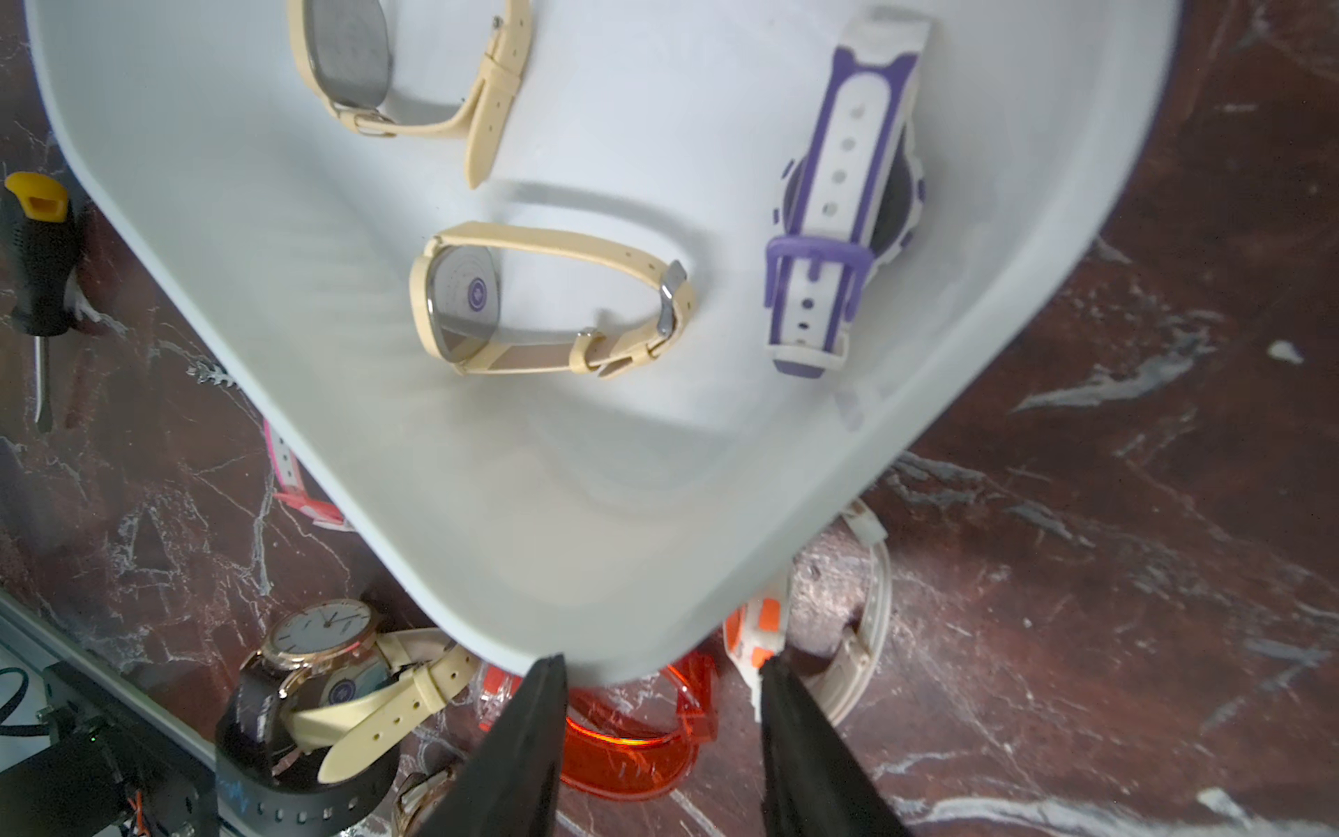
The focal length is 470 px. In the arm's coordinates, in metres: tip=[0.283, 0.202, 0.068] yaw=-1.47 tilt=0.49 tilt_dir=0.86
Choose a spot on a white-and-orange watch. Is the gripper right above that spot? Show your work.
White-and-orange watch: pixel (761, 630)
Going straight down, the gripper lands at: (660, 680)
Offset right in the image ≈ 0.017 m
Offset up in the image ≈ -0.002 m
Image right, in the arm's axes = (cos(yaw), sin(yaw)) = (cos(-1.47), sin(-1.47)) = (0.101, -0.995)
Image up, in the arm's axes = (-sin(yaw), cos(yaw)) = (0.995, 0.101)
Move = offset right · image right + offset up · image up = 0.017 · (0.101, -0.995) + (-0.002) · (0.995, 0.101) = (0.000, -0.017) m
New position = tip + move = (0.283, 0.202) + (0.000, -0.017) = (0.283, 0.185) m
Length of the move = √(0.000² + (-0.017)²) = 0.017 m
Lined up (within 0.02 m)? 0.017 < 0.02, so yes
